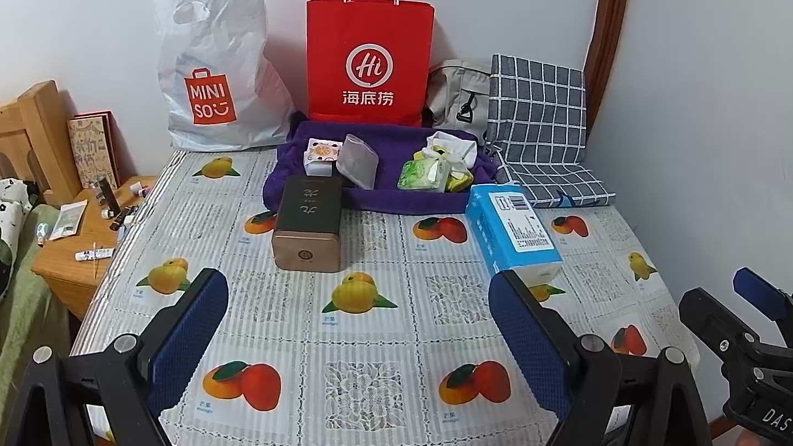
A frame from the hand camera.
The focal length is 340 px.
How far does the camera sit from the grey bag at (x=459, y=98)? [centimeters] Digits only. 64.5
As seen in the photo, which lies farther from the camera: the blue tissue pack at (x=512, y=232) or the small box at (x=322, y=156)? small box
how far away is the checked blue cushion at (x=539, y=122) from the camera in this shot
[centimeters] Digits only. 60.2
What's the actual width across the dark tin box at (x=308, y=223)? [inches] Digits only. 3.0
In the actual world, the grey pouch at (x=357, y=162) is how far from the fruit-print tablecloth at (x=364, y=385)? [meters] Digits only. 0.326
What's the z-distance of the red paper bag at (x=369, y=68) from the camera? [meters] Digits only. 0.588
